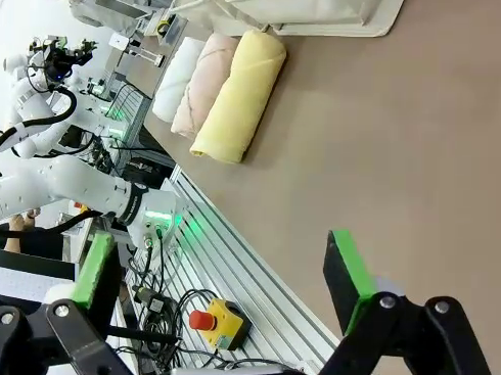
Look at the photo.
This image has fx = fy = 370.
Question: How wide is the yellow towel, so I know how far to open the claw?
Answer: 71 millimetres

Question: I need the actual distance from the yellow towel @ (224, 136) to the red button @ (201, 320), not the on-screen one.
Answer: 343 millimetres

Question: how long the yellow towel in real life
Answer: 210 millimetres

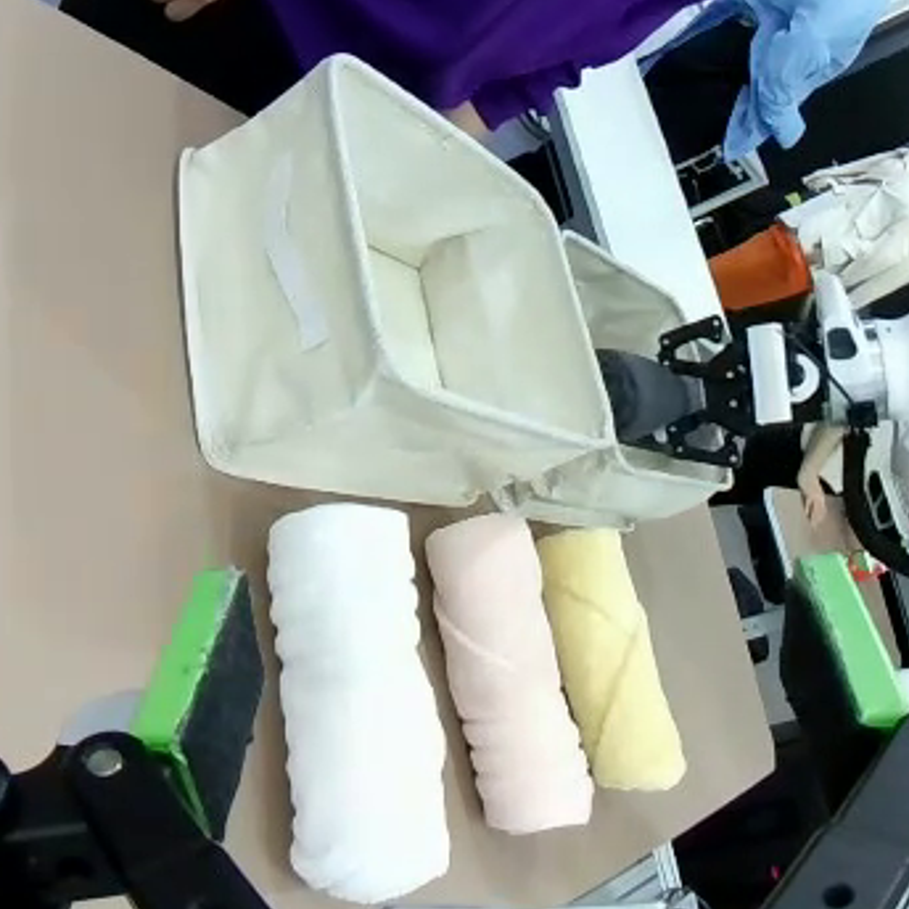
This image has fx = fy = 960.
Question: How wide is the roll @ (495, 630), so I know how far to open the claw?
Answer: 72 millimetres

